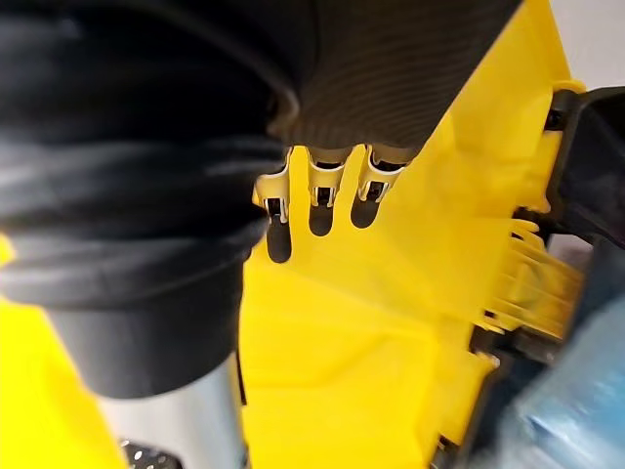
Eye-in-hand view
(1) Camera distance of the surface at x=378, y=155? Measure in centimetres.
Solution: 11.1
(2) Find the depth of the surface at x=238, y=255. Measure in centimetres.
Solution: 6.4
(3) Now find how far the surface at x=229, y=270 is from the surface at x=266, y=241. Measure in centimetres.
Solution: 13.3
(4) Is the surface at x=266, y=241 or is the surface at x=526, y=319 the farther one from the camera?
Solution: surface at x=526, y=319
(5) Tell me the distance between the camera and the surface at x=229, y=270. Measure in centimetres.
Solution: 6.4
